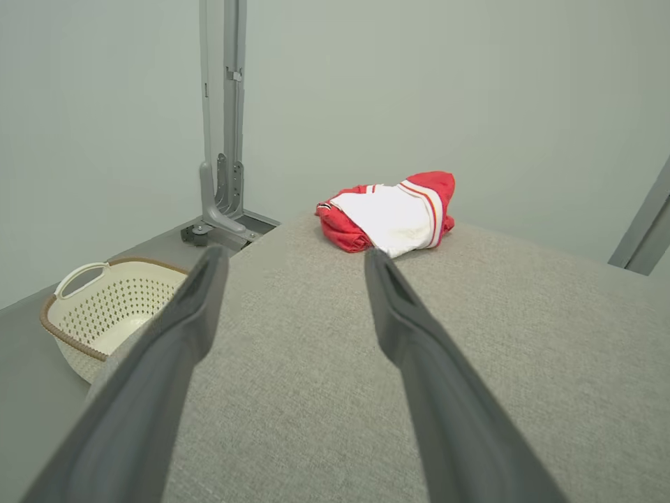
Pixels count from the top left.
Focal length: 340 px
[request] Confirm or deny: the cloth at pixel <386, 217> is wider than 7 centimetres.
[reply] yes
